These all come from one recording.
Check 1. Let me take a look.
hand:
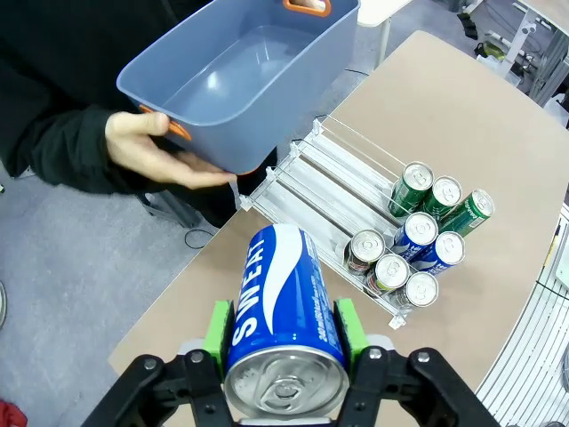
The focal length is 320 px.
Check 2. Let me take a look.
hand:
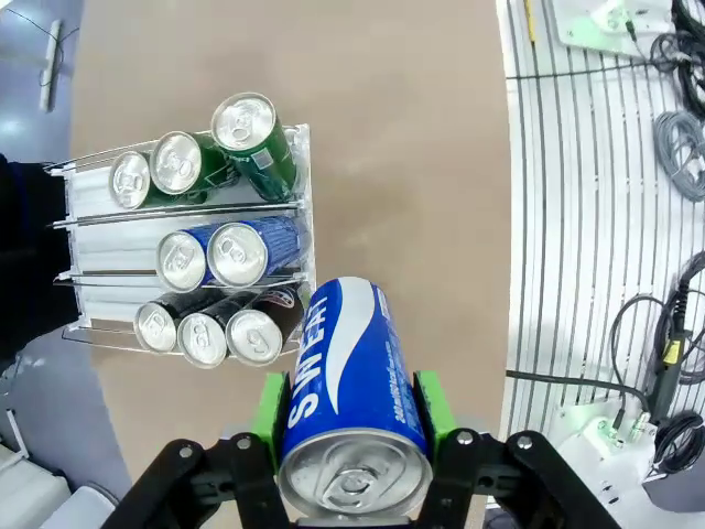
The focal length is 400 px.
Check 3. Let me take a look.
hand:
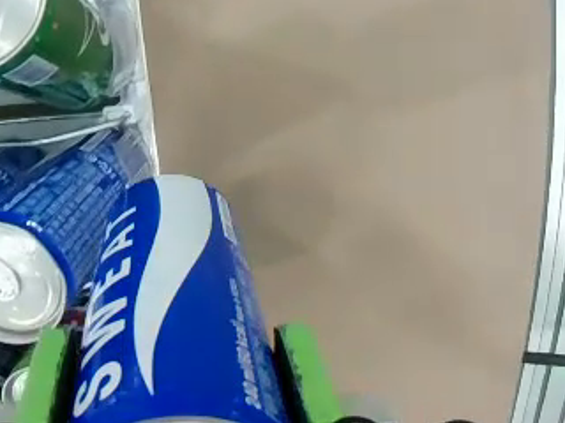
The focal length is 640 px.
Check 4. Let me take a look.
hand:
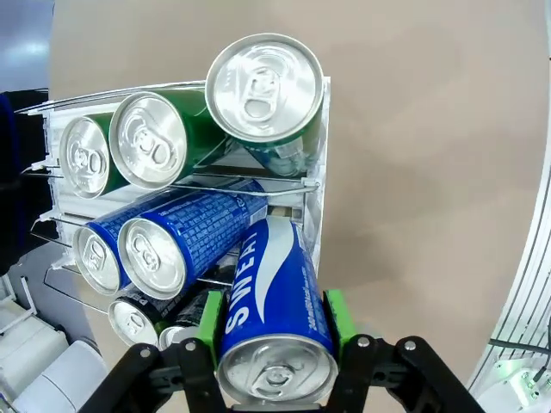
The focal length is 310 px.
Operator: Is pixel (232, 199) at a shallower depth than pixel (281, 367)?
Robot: No.
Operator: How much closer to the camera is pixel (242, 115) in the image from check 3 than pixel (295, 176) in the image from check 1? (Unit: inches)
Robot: 12.1
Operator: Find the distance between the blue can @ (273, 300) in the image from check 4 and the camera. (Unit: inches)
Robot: 4.9
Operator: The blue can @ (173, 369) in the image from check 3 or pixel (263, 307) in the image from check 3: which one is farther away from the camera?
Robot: pixel (263, 307) in the image from check 3
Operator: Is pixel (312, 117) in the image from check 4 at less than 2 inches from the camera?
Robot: No.
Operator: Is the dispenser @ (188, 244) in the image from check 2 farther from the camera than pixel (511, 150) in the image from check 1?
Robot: No.
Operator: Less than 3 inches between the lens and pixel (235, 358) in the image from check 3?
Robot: No.
